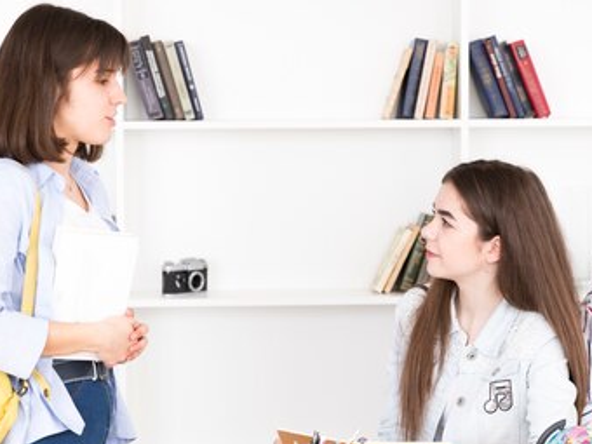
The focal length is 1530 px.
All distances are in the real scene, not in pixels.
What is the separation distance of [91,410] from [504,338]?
74cm

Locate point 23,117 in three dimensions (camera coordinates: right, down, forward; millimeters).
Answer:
(-438, -168, 2507)

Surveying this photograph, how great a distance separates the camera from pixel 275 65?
4.38 metres

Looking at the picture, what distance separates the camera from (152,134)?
4393mm

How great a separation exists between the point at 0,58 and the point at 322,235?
6.36 feet

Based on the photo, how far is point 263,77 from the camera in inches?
172

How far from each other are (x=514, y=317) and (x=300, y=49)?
5.89ft

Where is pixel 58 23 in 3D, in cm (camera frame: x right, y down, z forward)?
(-39, -33, 255)

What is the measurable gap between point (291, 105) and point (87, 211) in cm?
178

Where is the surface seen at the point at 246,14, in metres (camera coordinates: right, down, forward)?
(-0.14, -0.59, 4.37)

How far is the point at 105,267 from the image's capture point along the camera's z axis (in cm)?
247

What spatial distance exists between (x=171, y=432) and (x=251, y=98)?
0.98m

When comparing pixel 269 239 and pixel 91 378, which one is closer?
pixel 91 378

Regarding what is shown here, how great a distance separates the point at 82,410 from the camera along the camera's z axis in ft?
8.22

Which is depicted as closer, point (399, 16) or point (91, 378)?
point (91, 378)

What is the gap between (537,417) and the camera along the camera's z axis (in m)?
2.59

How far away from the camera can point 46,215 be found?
2503mm

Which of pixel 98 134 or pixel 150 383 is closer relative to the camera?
pixel 98 134

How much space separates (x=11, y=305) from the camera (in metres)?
2.46

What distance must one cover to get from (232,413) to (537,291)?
6.09 ft

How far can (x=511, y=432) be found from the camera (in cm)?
266
